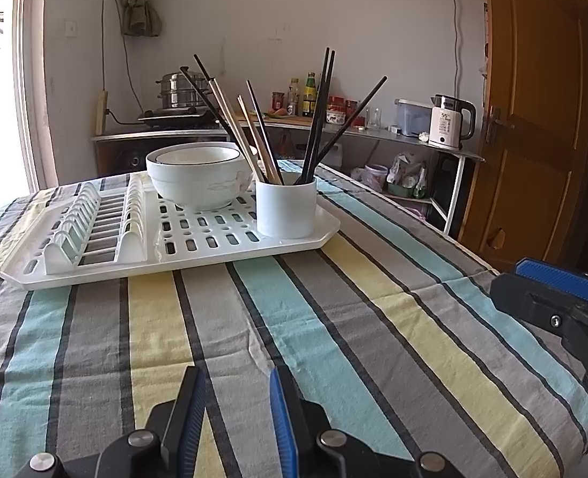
Q: In terms of distance to the camera, which is greater: pixel <48, 104> or pixel <112, 98>?
A: pixel <112, 98>
Q: Estimate the distance from the camera to pixel <296, 67>. (Unit: cm)
A: ~164.0 cm
Q: Estimate the camera's range to pixel <236, 307>. (Unit: cm)
A: ~26.3 cm
Q: what is the distance from camera to pixel <398, 115> minus the distance to pixel <13, 416>
(Unit: cm)
A: ~144.7 cm
